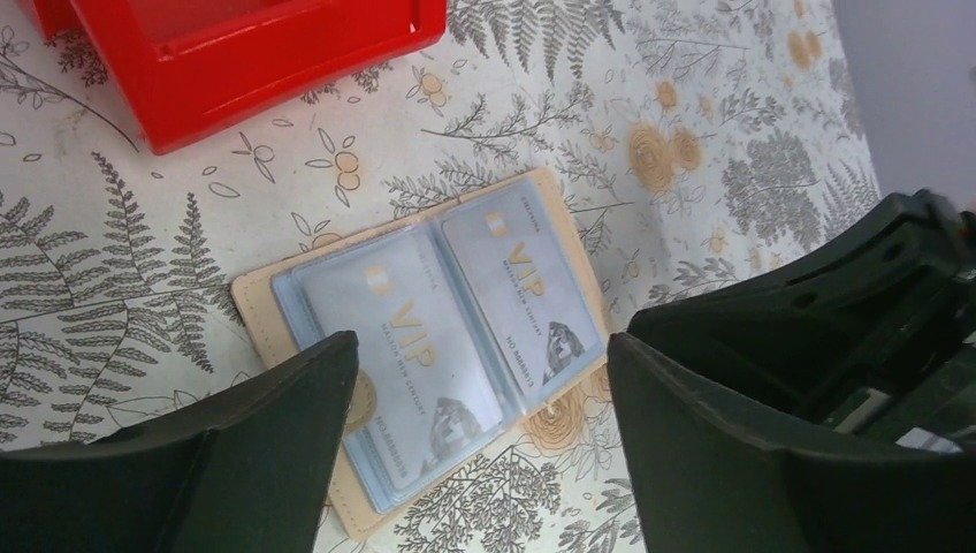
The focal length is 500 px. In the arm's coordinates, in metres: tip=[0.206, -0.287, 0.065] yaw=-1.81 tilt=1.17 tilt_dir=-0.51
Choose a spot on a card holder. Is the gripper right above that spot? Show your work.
Card holder: at (462, 290)
Going straight down, the gripper lands at: (408, 354)
Offset right in the image ≈ 0.023 m
Offset up in the image ≈ 0.028 m
Image right, in the arm's axes = (cos(yaw), sin(yaw)) = (cos(-1.81), sin(-1.81)) = (-0.237, -0.972)
Image up, in the arm's axes = (-sin(yaw), cos(yaw)) = (0.972, -0.237)
Move = offset right × image right + offset up × image up = 0.023 × (-0.237, -0.972) + 0.028 × (0.972, -0.237) = (0.022, -0.029) m
Target = tip + move = (0.206, -0.287) + (0.022, -0.029) = (0.228, -0.316) m
Length of the move = √(0.022² + (-0.029)²) = 0.036 m
Lined up (within 0.02 m)? 0.036 ≥ 0.02, so no
